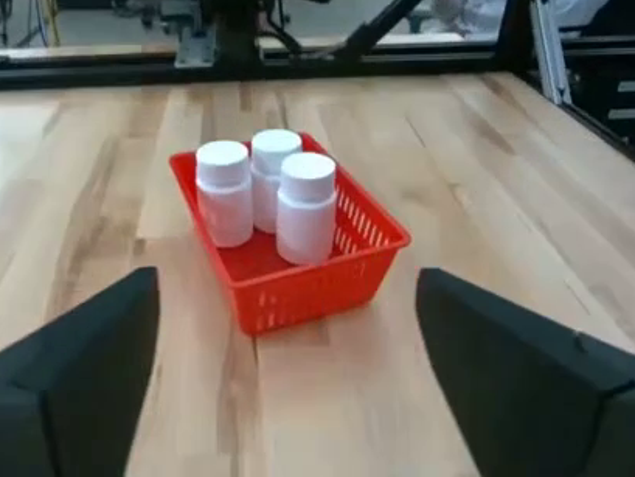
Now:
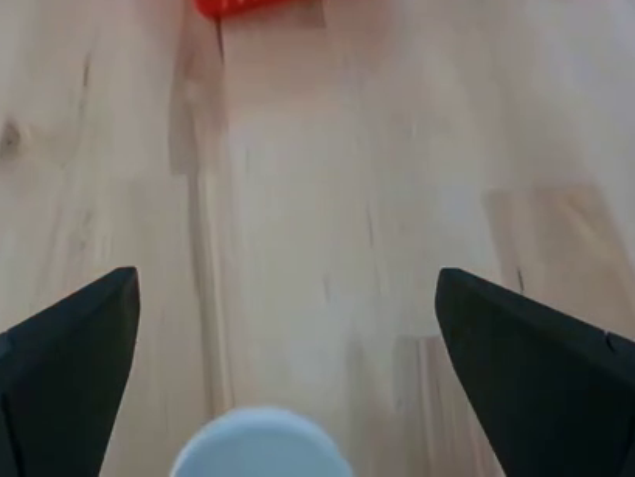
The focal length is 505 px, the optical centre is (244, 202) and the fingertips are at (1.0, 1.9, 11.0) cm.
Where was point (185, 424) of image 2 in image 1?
out of view
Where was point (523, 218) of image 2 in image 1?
out of view
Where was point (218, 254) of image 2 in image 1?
out of view
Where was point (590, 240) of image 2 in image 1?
out of view
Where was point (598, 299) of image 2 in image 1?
out of view
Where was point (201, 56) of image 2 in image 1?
[241, 362]
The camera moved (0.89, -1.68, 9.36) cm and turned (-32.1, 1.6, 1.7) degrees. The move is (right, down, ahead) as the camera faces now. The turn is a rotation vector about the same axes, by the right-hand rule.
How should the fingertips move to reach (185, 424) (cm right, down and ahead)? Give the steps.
Match in image 1: out of view, so can't triangulate
Estimated depth ≈ 16.8 cm
Right of the camera = (x - centre x) · depth / focal length = (185 - 244) · 16.8 / 505 = -2.0 cm
Down from the camera = (y - centre y) · depth / focal length = (424 - 202) · 16.8 / 505 = 7.4 cm
From the fingertips = (right, down, depth) - fingertips = (-2.0, 7.4, 16.8) - (1.0, 1.9, 11.0) = (-3.0, 5.5, 5.8) cm
Would the fingertips close on that exact spot? no
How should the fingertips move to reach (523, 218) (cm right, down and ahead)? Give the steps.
Match in image 1: out of view, so can't triangulate
Estimated depth ≈ 19.6 cm
Right of the camera = (x - centre x) · depth / focal length = (523 - 244) · 19.6 / 505 = 10.8 cm
Down from the camera = (y - centre y) · depth / focal length = (218 - 202) · 19.6 / 505 = 0.6 cm
From the fingertips = (right, down, depth) - fingertips = (10.8, 0.6, 19.6) - (1.0, 1.9, 11.0) = (9.8, -1.3, 8.6) cm
Would the fingertips close on that exact spot? no
